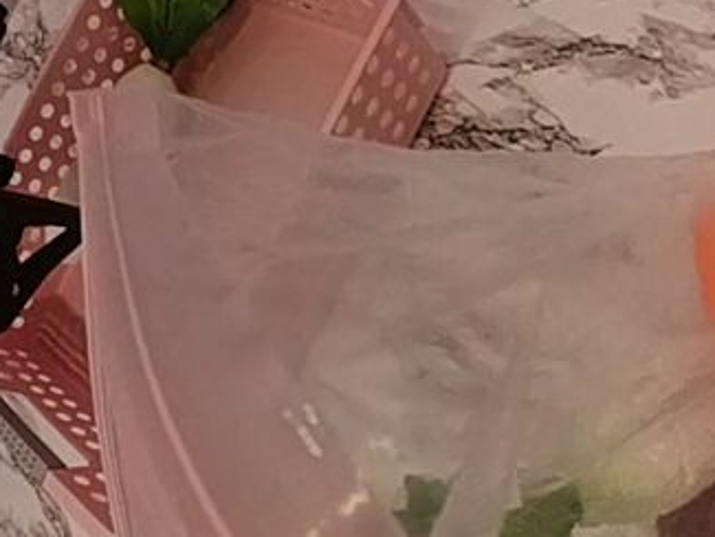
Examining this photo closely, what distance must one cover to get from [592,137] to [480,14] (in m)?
0.095

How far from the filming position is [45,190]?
1.457ft

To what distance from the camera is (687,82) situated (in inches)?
12.84

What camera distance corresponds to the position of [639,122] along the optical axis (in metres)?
0.334

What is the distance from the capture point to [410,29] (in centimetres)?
32.7

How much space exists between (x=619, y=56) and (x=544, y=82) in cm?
4.0

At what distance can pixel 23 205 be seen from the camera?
30.9 centimetres

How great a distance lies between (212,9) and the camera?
42.7 centimetres

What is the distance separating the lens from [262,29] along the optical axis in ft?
1.449

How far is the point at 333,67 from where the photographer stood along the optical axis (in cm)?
41.3

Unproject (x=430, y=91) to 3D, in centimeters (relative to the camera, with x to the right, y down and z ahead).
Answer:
(3.6, -8.8, 37.1)

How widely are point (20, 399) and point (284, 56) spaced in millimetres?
253

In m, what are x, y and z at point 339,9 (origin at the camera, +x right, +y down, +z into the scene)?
(-0.010, -0.133, 0.376)

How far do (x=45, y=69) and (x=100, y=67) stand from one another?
0.037 m

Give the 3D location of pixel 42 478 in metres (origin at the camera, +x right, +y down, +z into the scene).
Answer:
(-0.160, 0.108, 0.356)

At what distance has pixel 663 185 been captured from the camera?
312 millimetres
